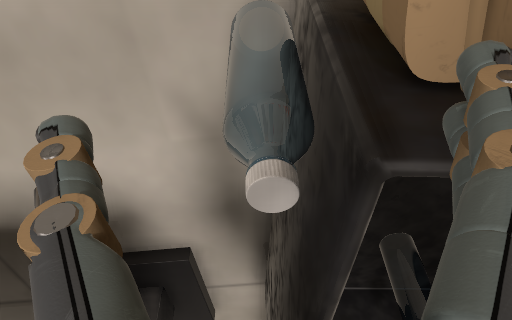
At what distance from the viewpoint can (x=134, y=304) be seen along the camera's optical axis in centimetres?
6.8

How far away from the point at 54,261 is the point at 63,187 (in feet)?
0.075

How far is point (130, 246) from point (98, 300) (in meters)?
0.679

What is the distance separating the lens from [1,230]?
2.164ft

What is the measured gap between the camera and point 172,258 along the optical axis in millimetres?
684

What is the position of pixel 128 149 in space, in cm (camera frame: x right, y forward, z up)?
(-18.5, 54.2, 1.5)

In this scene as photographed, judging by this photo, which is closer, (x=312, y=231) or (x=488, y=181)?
(x=488, y=181)

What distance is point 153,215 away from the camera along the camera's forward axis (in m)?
0.639

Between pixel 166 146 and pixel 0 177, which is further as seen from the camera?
pixel 0 177

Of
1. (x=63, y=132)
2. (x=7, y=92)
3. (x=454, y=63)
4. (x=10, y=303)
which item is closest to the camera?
(x=63, y=132)

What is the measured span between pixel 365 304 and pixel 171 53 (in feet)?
2.027

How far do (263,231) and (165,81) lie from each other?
33.1cm

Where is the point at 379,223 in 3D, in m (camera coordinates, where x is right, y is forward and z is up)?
(0.214, 0.644, -0.110)

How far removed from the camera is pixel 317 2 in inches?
12.31

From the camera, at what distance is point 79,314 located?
0.062 m

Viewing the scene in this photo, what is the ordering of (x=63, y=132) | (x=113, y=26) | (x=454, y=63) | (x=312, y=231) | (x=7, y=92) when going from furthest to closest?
(x=7, y=92) → (x=113, y=26) → (x=312, y=231) → (x=454, y=63) → (x=63, y=132)

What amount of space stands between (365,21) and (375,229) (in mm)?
454

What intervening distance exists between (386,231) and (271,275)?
0.218 metres

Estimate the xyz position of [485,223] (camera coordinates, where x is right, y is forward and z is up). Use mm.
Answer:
(36, 58, -10)

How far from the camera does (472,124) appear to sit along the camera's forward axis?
3.31 inches

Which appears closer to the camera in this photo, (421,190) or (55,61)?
(55,61)

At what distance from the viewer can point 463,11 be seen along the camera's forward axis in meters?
0.179

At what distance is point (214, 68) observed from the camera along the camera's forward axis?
1.506ft
